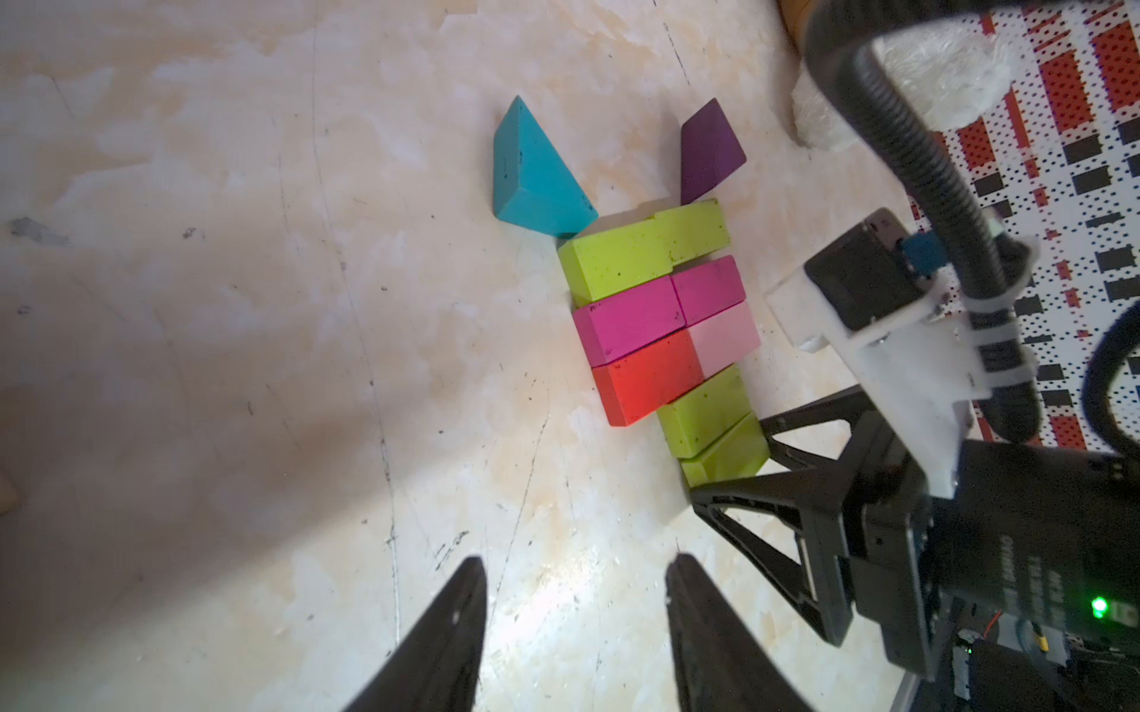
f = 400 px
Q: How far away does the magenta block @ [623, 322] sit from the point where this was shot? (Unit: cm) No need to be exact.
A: roughly 20 centimetres
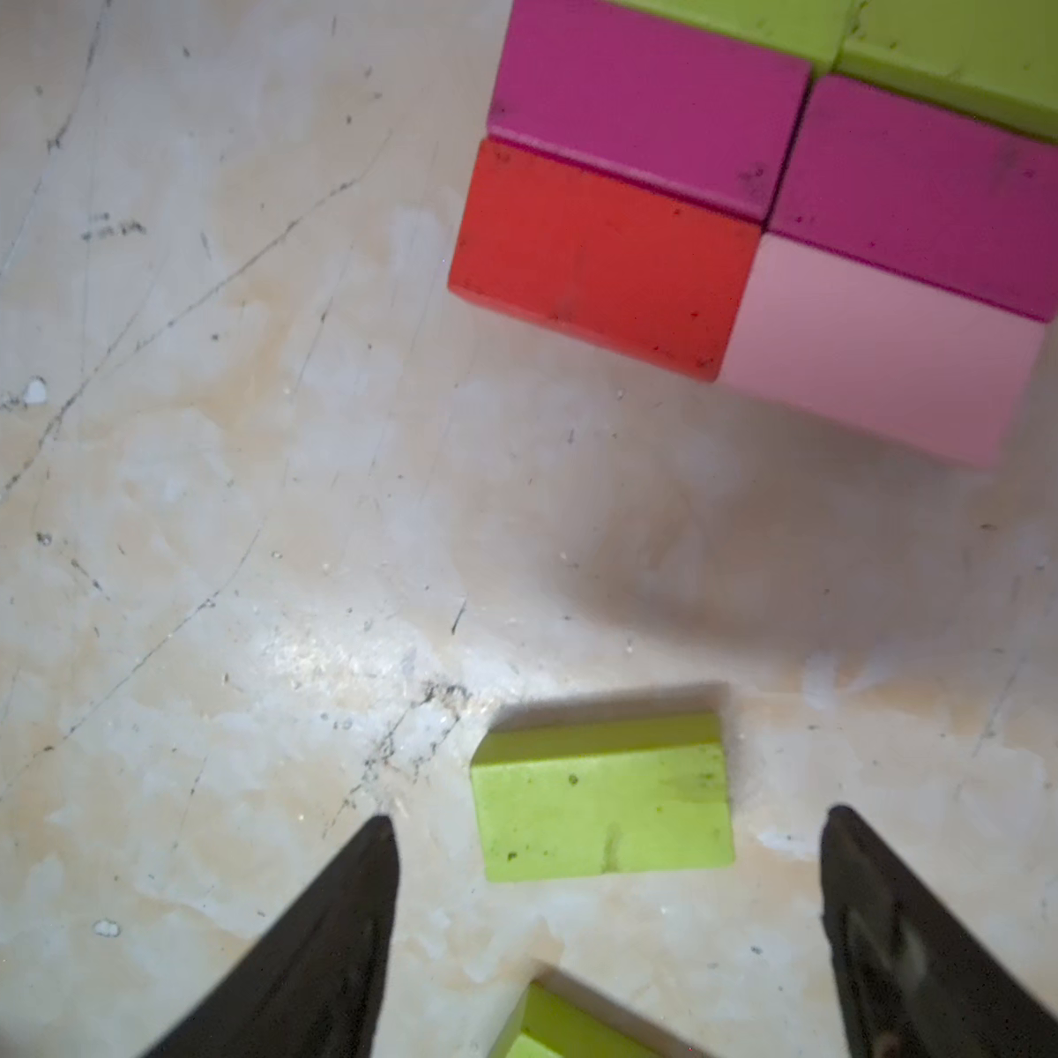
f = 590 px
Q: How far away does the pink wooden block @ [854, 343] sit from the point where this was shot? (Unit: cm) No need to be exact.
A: roughly 12 centimetres
